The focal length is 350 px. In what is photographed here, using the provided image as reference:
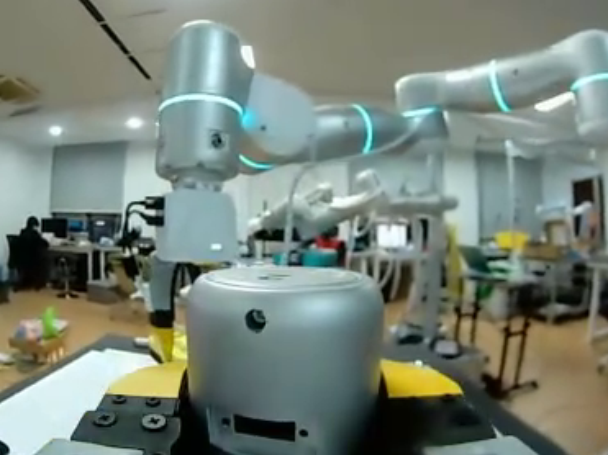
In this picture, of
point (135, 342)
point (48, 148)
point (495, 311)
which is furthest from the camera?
point (48, 148)

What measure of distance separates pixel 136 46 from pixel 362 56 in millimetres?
2093

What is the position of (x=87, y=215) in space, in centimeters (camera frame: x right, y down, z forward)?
(-332.3, -16.5, 461.2)

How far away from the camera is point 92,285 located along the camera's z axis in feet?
12.74

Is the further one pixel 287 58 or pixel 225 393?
pixel 287 58

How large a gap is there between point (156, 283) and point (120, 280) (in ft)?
11.48

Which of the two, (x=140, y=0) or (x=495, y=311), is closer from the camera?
(x=140, y=0)

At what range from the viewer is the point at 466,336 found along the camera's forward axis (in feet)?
8.64

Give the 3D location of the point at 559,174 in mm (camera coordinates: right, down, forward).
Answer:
(3927, -770, 4227)

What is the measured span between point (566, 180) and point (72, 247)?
7533 mm

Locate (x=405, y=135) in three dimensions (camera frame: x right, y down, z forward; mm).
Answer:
(189, -170, 609)

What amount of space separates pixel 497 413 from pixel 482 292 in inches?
145.17

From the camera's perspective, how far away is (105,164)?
184.06 inches

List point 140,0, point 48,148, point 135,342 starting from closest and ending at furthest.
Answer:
point 135,342
point 140,0
point 48,148

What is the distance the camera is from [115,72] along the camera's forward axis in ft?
9.64

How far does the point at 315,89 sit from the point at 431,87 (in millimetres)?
3345

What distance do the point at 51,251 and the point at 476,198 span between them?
20.454 ft

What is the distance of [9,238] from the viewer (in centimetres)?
386.7

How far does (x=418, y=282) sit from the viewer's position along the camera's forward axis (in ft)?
6.93

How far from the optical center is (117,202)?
4.68m

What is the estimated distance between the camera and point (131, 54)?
104.82 inches

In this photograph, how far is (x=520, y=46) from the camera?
2.34 metres

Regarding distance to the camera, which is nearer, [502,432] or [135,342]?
[502,432]
